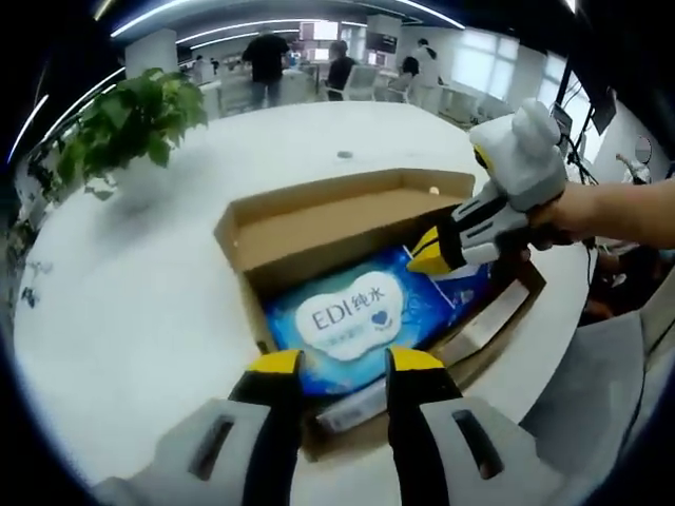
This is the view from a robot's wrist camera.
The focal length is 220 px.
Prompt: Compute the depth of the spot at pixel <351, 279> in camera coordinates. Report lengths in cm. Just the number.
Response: 22.3

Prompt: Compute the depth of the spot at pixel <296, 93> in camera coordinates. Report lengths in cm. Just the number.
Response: 232.3

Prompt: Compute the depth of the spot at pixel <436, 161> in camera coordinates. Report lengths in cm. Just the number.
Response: 52.5

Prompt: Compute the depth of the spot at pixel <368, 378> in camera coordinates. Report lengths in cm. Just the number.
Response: 17.5

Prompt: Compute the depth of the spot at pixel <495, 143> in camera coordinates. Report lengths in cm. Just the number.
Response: 12.7

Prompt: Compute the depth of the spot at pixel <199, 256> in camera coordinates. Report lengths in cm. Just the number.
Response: 27.6

